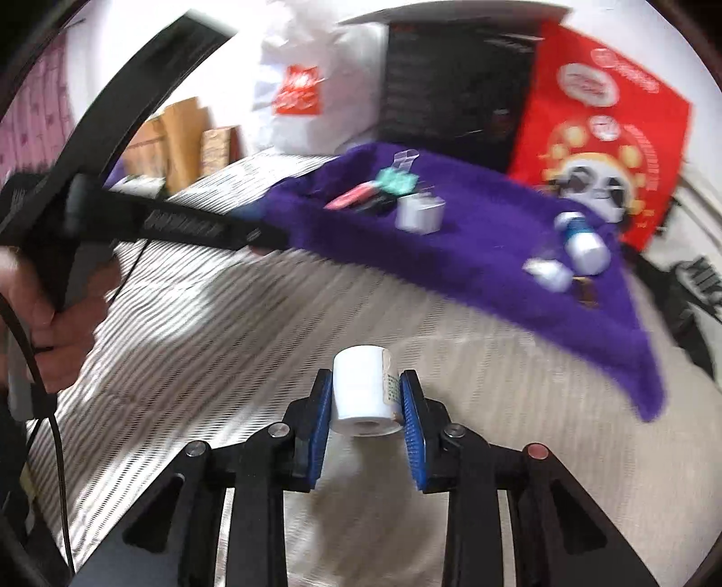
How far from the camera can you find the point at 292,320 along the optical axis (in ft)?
0.575

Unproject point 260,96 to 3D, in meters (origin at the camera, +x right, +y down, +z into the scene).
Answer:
(-0.182, -0.356, 0.346)

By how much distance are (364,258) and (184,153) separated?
0.834 m

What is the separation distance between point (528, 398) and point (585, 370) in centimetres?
6.1

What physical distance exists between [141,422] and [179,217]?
0.410ft

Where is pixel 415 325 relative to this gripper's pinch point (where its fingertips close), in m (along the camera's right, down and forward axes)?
(0.030, -0.025, 0.047)

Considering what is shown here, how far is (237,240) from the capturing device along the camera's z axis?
0.113 metres

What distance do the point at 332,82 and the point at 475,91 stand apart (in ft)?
0.629

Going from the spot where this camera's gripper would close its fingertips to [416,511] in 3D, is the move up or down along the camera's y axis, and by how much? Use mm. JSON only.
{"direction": "down", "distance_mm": 56}

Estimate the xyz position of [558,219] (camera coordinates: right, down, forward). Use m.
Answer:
(0.226, -0.104, 0.261)

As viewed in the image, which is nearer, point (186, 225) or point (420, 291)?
point (186, 225)

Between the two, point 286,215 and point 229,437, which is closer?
point 229,437

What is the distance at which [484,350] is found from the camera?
16.4cm

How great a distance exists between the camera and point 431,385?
147 mm

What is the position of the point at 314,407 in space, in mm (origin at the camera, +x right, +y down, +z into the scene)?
(-18, 34, 90)

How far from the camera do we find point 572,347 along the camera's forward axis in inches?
6.07

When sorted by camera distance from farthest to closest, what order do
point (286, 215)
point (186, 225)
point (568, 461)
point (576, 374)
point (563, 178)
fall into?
1. point (563, 178)
2. point (286, 215)
3. point (576, 374)
4. point (568, 461)
5. point (186, 225)

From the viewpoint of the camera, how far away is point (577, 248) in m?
0.214

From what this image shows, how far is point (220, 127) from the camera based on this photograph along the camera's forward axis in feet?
2.073

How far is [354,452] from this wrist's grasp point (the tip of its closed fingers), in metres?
0.035

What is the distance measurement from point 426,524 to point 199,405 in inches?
5.23

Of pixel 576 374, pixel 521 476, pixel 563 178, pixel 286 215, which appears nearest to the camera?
pixel 521 476

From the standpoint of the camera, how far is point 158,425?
0.379ft

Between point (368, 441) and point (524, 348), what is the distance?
11.8 cm

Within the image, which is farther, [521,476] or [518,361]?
[518,361]

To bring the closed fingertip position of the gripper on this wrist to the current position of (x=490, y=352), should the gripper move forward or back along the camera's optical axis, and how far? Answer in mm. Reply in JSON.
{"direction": "forward", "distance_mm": 33}

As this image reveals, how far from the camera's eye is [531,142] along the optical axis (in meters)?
0.260
